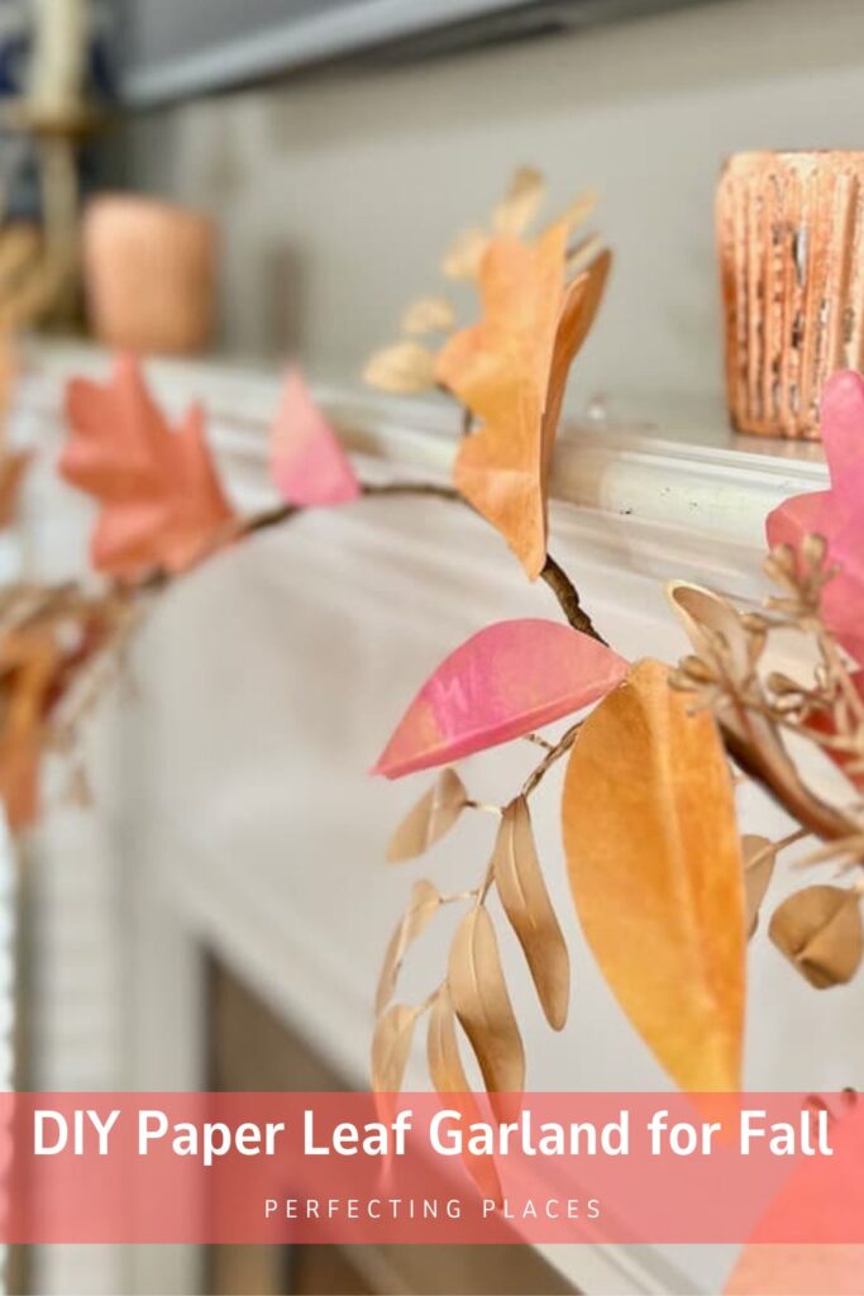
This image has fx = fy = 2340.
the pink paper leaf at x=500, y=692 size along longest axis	6 cm
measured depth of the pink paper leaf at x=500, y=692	54 cm
